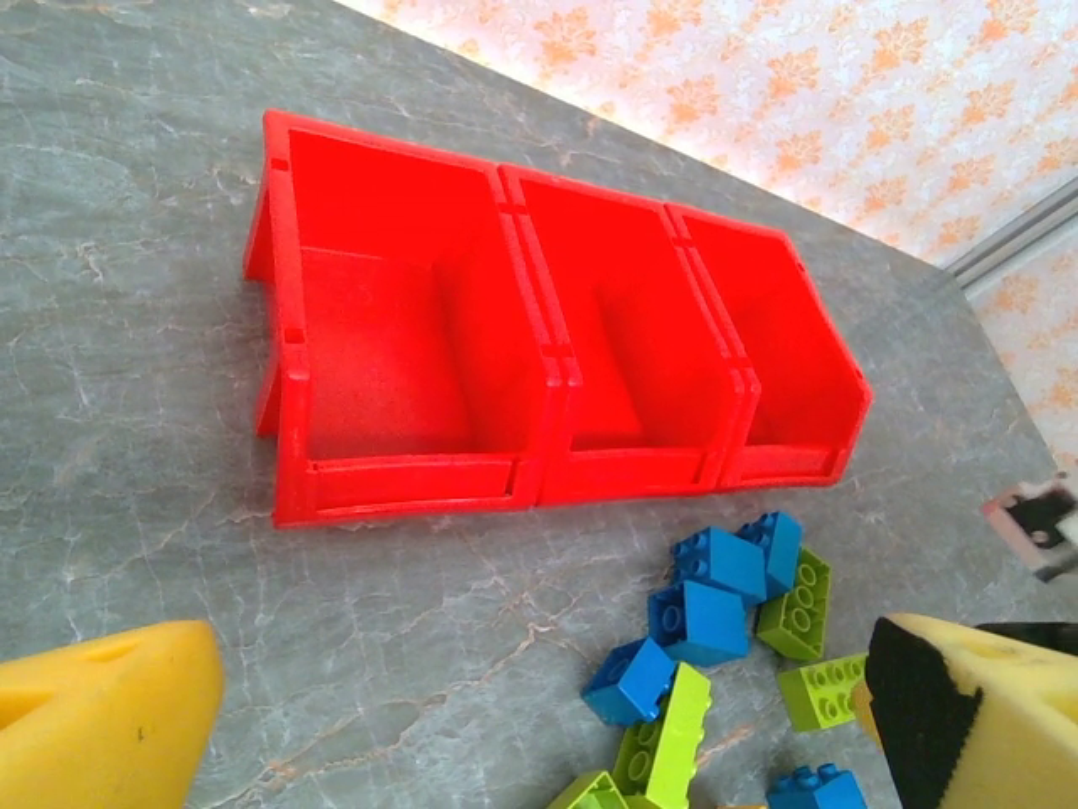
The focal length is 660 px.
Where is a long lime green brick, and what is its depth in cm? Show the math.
Position in the image: (657, 757)
Opposite edges: (629, 729), (699, 745)
Size in pixels = sqrt((699 - 629)**2 + (745 - 729)**2) = 72 px
Actual size ~ 3.3 cm
Depth = focal length * actual size / size in pixels = 660 * 3.3 / 72 = 30.2 cm
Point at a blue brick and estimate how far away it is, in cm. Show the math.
Position in the image: (713, 557)
Opposite edges: (672, 547), (764, 579)
Size in pixels = sqrt((764 - 672)**2 + (579 - 547)**2) = 97 px
Actual size ~ 5.2 cm
Depth = focal length * actual size / size in pixels = 660 * 5.2 / 97 = 35.4 cm
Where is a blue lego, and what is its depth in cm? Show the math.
Position in the image: (634, 678)
Opposite edges: (607, 721), (660, 647)
Size in pixels = sqrt((660 - 607)**2 + (721 - 647)**2) = 91 px
Actual size ~ 4.2 cm
Depth = focal length * actual size / size in pixels = 660 * 4.2 / 91 = 30.5 cm
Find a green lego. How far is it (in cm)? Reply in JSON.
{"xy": [817, 691], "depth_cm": 35.9}
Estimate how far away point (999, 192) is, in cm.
77.2
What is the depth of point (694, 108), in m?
0.638
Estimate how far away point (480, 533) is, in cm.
33.2
